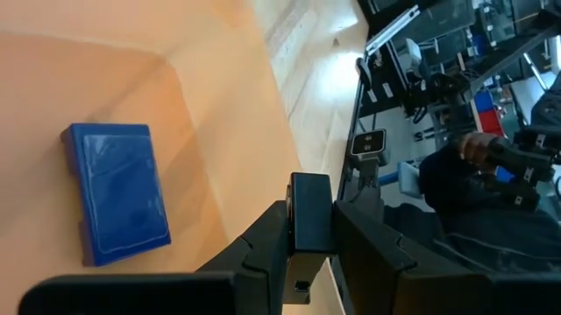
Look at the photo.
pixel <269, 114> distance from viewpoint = 10.4 inches
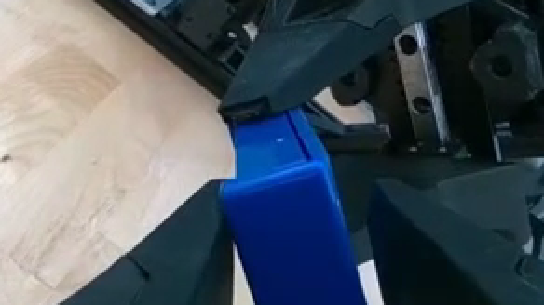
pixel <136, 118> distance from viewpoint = 15.2 inches
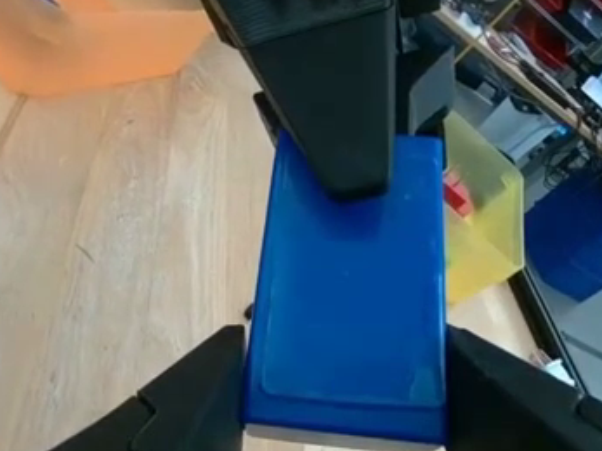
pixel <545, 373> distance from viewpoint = 3.2 inches
